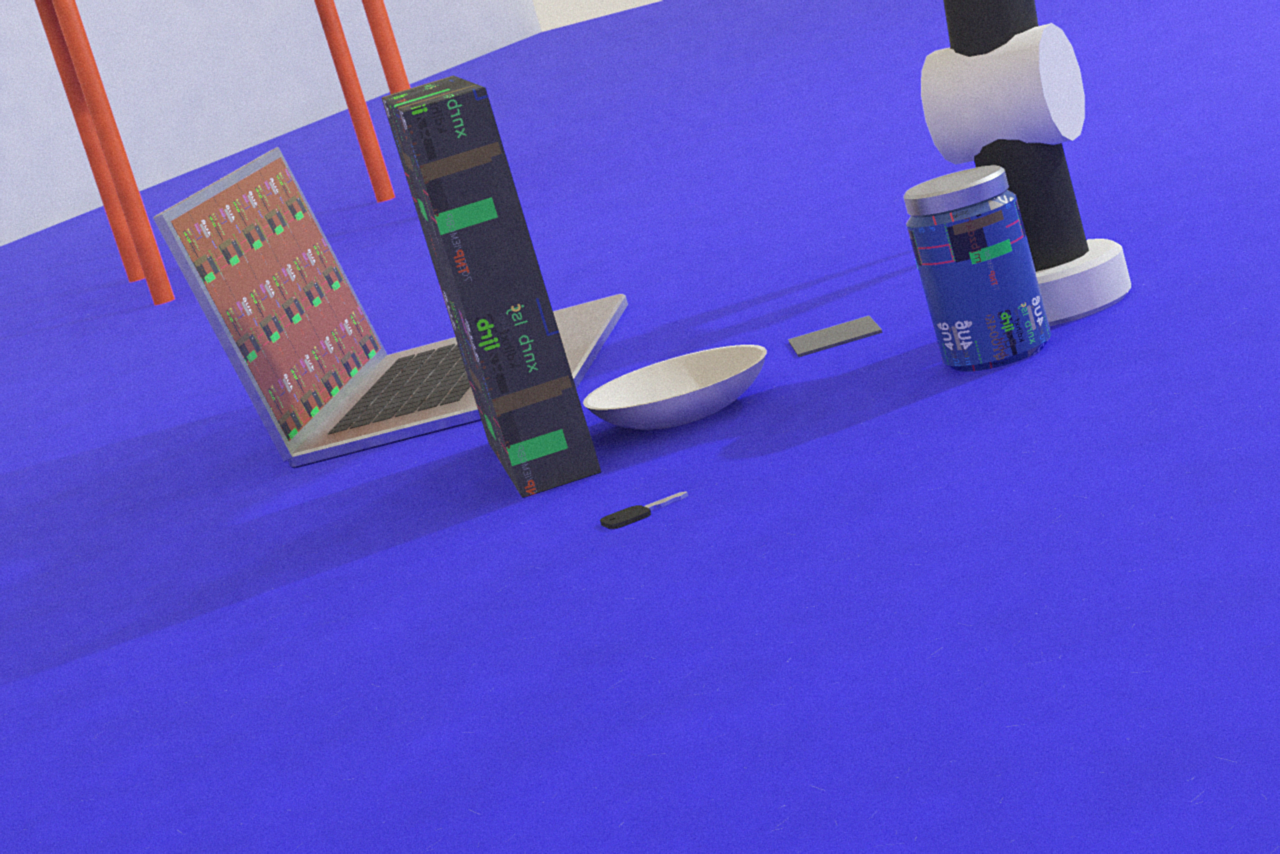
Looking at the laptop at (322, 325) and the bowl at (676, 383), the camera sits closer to the bowl.
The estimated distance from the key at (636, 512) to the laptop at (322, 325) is 0.71m.
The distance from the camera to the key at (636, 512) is 1.53m.
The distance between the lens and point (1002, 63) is 1.68m.
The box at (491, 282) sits 1.64m from the camera.
